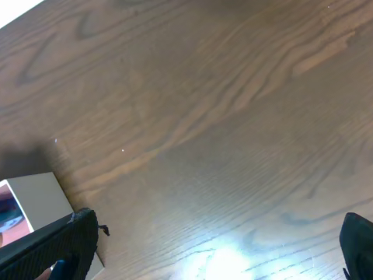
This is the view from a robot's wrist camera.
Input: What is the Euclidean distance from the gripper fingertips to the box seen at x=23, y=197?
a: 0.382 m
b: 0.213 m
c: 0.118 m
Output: a
